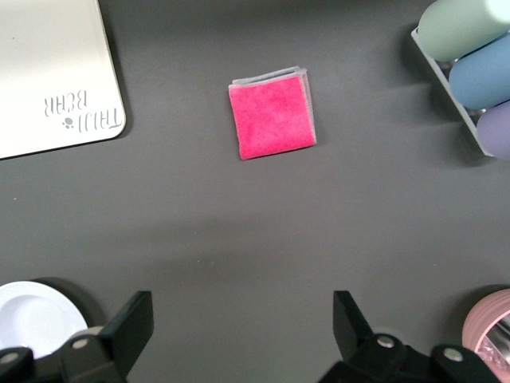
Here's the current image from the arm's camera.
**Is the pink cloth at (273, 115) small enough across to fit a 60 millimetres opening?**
no

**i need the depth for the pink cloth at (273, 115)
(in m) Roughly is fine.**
0.47 metres

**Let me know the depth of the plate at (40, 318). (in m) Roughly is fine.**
0.60 metres

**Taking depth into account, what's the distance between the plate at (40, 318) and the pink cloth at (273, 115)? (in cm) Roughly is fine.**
59 centimetres

